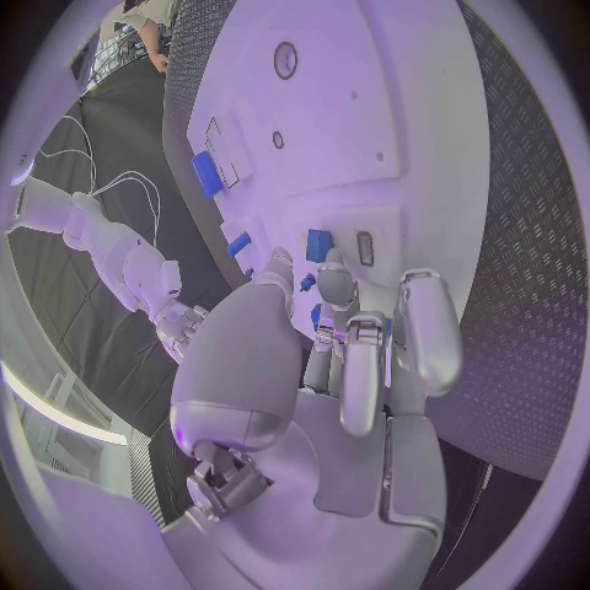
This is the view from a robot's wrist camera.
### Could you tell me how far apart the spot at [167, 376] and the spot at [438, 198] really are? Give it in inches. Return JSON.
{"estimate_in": 58.8}

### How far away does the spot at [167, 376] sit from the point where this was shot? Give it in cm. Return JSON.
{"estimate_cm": 97.9}

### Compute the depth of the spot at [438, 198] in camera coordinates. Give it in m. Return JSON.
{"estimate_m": 0.068}

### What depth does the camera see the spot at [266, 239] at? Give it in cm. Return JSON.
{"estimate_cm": 22.8}

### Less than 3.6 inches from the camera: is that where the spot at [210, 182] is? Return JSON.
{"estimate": false}

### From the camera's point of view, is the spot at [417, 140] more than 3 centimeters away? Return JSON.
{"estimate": true}

